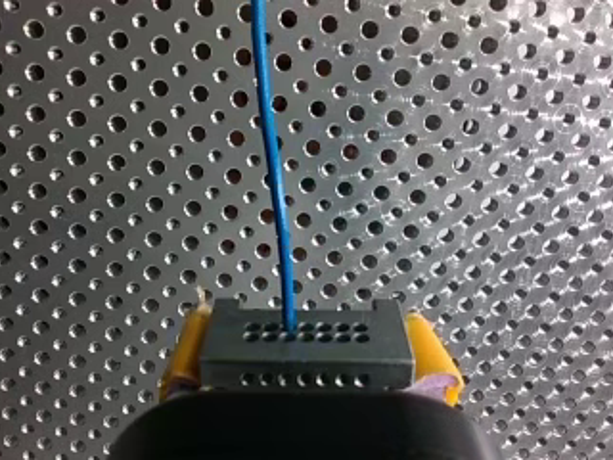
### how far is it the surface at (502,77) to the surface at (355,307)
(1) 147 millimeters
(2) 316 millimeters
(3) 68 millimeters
(1)

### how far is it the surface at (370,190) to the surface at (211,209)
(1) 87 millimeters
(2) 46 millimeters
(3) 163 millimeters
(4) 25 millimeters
(1)

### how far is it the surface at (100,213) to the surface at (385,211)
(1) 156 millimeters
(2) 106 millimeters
(1)

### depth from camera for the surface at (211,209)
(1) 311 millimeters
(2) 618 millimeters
(1)

